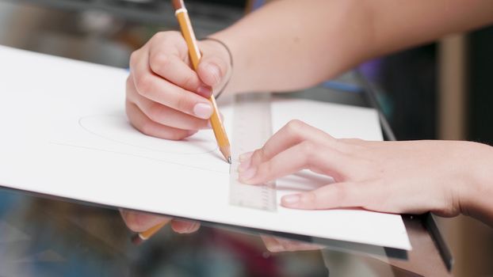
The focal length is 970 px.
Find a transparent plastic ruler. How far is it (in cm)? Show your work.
Location: (247, 142)
Endpoints: (250, 94), (251, 207)
Apparent span = √((251 − 250)² + (207 − 94)²) = 113 px
Actual span ≈ 7.6 cm
Distance = focal length × actual span / apparent span = 970 × 7.6 / 113 = 65.2 cm
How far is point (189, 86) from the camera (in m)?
0.63
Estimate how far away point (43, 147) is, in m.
0.58
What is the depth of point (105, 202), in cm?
52.0
